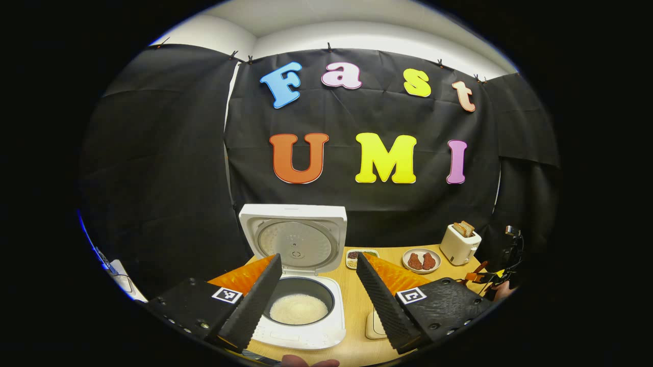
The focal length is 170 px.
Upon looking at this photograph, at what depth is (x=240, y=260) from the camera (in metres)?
0.87

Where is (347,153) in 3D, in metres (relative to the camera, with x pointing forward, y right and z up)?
(0.806, 0.108, 0.188)

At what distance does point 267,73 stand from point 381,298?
1.16 m

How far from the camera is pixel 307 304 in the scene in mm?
347

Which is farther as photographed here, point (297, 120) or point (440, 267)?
point (297, 120)

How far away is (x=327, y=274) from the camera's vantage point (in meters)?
0.53

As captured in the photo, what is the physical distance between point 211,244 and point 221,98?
0.96 m

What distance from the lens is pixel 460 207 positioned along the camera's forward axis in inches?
27.05

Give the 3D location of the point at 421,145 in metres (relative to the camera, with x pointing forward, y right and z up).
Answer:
(0.733, 0.505, 0.245)

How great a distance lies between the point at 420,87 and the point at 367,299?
1.16 meters

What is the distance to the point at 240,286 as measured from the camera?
75mm

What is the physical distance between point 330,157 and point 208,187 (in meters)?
0.68

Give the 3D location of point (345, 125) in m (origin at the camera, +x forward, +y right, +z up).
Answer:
(0.781, 0.101, 0.350)

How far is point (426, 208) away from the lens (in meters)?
0.76

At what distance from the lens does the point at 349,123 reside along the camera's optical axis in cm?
77.7

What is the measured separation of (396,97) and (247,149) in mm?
891

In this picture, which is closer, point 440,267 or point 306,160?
point 440,267

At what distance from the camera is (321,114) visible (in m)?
0.78

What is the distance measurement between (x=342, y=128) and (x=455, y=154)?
65.1 centimetres

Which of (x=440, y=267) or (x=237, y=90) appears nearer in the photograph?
(x=440, y=267)

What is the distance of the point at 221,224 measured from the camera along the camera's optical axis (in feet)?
2.54

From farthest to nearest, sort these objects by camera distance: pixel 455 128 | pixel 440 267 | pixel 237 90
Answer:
pixel 237 90 > pixel 455 128 > pixel 440 267

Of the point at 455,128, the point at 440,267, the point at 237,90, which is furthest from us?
the point at 237,90
